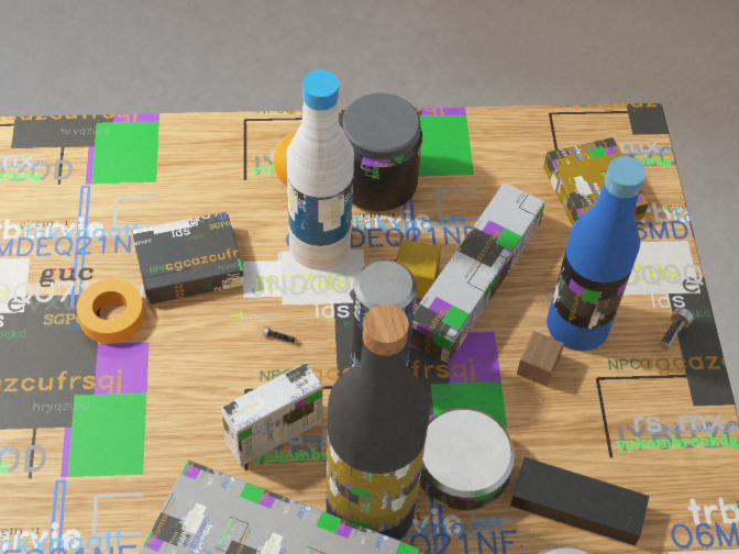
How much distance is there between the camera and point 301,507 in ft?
3.398

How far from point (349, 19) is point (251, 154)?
1.146m

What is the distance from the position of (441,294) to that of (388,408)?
0.291 metres

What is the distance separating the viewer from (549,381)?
1.175 m

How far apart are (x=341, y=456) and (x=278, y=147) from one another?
40.8 cm

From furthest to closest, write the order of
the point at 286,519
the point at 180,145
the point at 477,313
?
the point at 180,145 > the point at 477,313 > the point at 286,519

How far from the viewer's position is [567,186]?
1275 millimetres

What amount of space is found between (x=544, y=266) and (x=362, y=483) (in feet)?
1.209

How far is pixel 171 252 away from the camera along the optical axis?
3.985 feet

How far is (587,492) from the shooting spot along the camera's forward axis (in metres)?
1.096

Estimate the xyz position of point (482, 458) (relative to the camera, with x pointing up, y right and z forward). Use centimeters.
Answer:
(-15.5, 9.6, 109.5)

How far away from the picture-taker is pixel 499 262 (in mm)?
1205

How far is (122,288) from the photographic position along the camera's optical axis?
47.17 inches

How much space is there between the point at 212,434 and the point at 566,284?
1.118 feet

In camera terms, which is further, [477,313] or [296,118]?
[296,118]

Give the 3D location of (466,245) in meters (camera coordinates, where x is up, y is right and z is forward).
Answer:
(0.030, 0.092, 1.214)

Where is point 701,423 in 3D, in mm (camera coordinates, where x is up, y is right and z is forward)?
(-133, 299, 1161)

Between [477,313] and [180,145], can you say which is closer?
[477,313]

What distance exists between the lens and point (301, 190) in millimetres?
1145

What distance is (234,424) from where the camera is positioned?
1068mm

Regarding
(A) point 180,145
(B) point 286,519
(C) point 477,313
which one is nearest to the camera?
(B) point 286,519

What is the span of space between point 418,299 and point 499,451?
0.191 meters
